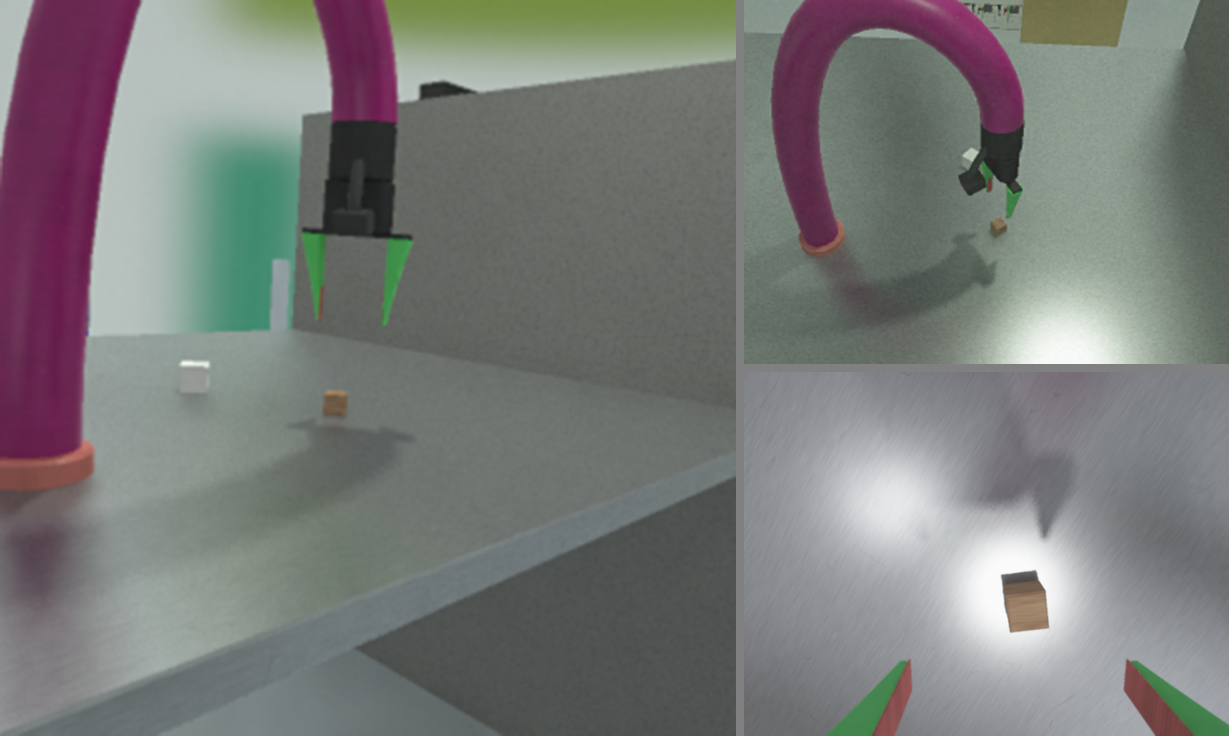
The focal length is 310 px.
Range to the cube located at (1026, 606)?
It's roughly 18.5 cm from the lens.

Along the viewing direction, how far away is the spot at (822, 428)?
That's 18.9 cm.

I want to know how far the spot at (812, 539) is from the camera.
20.1 cm from the camera.

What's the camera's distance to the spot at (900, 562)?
Looks like 20.5 cm.

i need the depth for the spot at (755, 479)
Maybe 19.4 cm.

